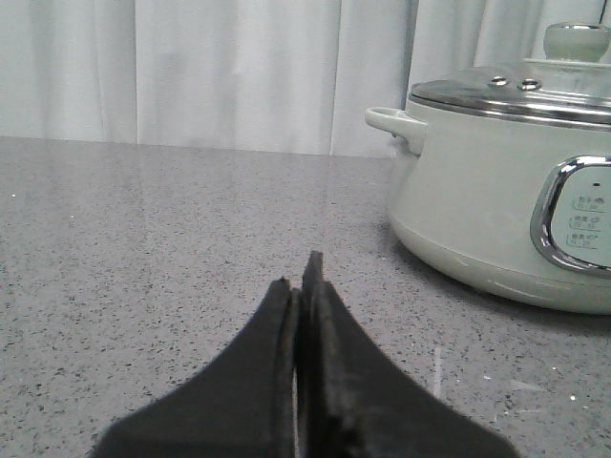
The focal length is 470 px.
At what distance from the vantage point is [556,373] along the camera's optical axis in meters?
0.265

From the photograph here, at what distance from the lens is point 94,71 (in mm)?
725

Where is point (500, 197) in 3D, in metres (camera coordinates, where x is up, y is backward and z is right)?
(0.006, -0.303, 0.125)

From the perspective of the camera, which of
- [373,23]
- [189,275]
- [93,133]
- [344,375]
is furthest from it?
[93,133]

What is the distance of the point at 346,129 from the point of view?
771mm

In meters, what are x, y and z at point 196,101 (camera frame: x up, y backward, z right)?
(0.169, -0.748, -0.176)

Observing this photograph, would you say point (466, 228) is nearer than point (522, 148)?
No

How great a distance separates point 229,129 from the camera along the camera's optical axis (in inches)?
30.28

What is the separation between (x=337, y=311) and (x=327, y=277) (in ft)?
0.851

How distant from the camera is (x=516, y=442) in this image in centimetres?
21.6

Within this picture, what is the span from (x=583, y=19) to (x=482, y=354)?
0.662 m

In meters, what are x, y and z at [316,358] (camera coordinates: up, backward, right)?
(-0.030, -0.093, 0.002)

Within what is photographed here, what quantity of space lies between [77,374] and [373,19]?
637 millimetres

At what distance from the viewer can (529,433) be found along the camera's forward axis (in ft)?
0.728

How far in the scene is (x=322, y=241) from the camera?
42.8 cm

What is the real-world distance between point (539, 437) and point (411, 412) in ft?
0.650

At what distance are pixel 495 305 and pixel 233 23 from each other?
569mm

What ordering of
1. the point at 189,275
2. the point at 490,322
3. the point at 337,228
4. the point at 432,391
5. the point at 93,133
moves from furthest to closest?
the point at 93,133
the point at 337,228
the point at 189,275
the point at 490,322
the point at 432,391

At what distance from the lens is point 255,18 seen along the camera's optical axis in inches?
28.04

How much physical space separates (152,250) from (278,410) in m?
0.343

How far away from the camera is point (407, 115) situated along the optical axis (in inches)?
14.92

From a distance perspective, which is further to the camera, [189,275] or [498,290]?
[189,275]

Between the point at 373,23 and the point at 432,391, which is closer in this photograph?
the point at 432,391
